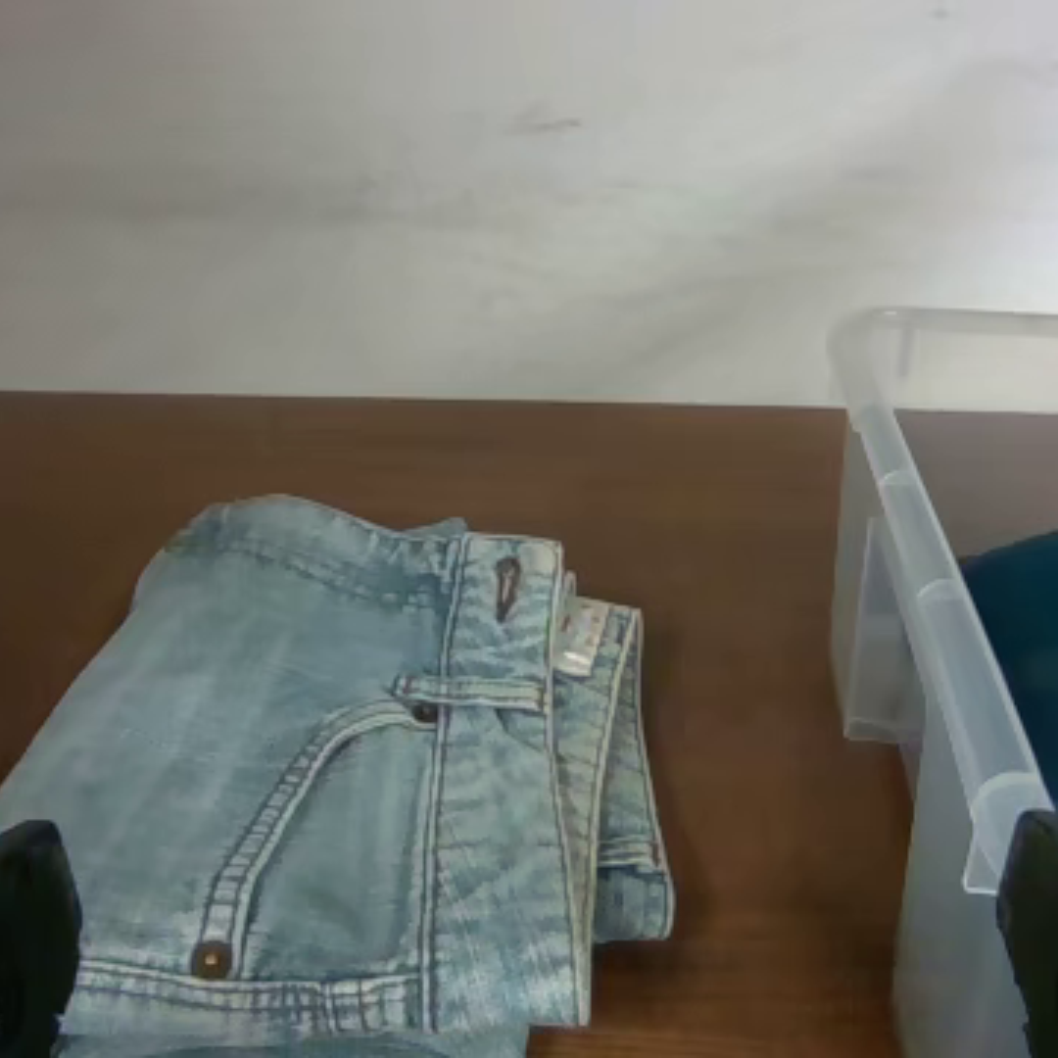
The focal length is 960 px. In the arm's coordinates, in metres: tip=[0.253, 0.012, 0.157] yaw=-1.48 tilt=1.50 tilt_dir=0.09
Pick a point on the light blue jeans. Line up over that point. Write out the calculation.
Light blue jeans: pixel (324, 768)
Going straight down, the gripper lands: below the image
Gap right in the image ≈ -0.067 m
Gap up in the image ≈ 0.155 m
Image right, in the arm's axes = (cos(yaw), sin(yaw)) = (cos(-1.48), sin(-1.48)) = (0.091, -0.996)
Image up, in the arm's axes = (-sin(yaw), cos(yaw)) = (0.996, 0.091)
Move = gap right · image right + gap up · image up = -0.067 · (0.091, -0.996) + 0.155 · (0.996, 0.091) = (0.148, 0.081) m
Goal = tip + move = (0.253, 0.012) + (0.148, 0.081) = (0.401, 0.093) m
Length of the move = √(0.148² + 0.081²) = 0.169 m
Lined up to begin with (within 0.02 m)? 0.169 ≥ 0.02, so no
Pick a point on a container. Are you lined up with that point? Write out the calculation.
Container: pixel (1024, 412)
Going straight down, the gripper lands: below the image
Gap right in the image ≈ 0.182 m
Gap up in the image ≈ 0.268 m
Image right, in the arm's axes = (cos(yaw), sin(yaw)) = (cos(-1.48), sin(-1.48)) = (0.091, -0.996)
Image up, in the arm's axes = (-sin(yaw), cos(yaw)) = (0.996, 0.091)
Move = gap right · image right + gap up · image up = 0.182 · (0.091, -0.996) + 0.268 · (0.996, 0.091) = (0.283, -0.157) m
Goal = tip + move = (0.253, 0.012) + (0.283, -0.157) = (0.536, -0.145) m
Length of the move = √(0.283² + (-0.157)²) = 0.324 m
Lined up (within 0.02 m)? 0.324 ≥ 0.02, so no
